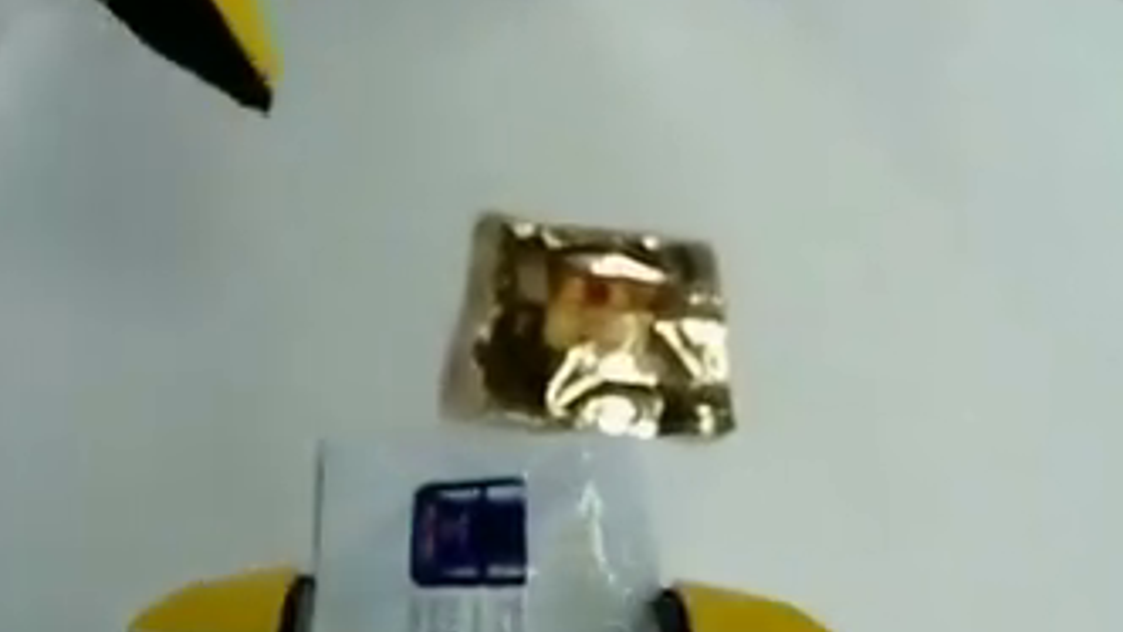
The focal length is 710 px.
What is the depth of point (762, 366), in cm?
16.4
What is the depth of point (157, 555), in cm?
12.3
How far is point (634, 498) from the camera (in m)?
0.139
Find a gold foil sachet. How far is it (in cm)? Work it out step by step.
Pixel: (593, 326)
Endpoints: (465, 315), (724, 343)
Size in pixels = sqrt((724 - 465)^2 + (343 - 315)^2) = 261 px
Physical size: about 6.4 cm
Distance from the camera = focal length * physical size / size in pixels = 710 * 6.4 / 261 = 17.4 cm
